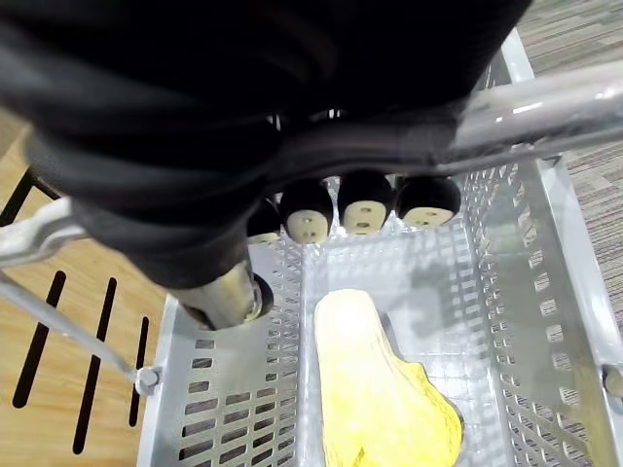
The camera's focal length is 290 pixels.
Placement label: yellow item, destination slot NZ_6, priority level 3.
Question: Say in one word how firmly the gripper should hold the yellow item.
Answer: Gently

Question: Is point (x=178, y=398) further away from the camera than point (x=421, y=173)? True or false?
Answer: true

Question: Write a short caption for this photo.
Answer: Robot gripper above a mesh basket

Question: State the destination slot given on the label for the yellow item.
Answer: Slot NZ_6

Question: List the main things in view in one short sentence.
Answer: There is a black and metallic gripper, a grey perforated basket, a yellow and cream item inside it, and a wooden surface with dark slots.

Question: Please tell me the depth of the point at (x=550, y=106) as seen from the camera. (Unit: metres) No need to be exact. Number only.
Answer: 0.07

